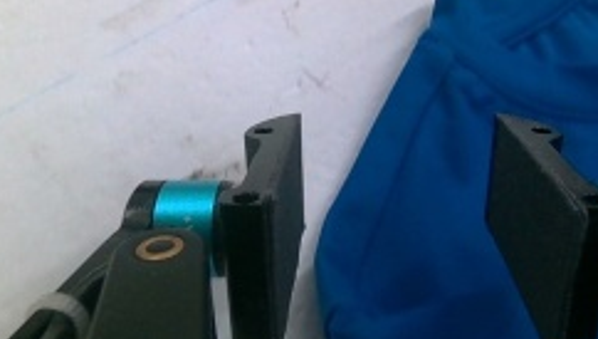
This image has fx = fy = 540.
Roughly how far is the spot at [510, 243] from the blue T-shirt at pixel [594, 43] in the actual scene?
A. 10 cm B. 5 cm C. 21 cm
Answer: A.
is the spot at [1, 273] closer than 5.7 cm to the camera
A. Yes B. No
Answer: B.
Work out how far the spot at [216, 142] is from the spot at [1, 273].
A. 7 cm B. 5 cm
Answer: B.
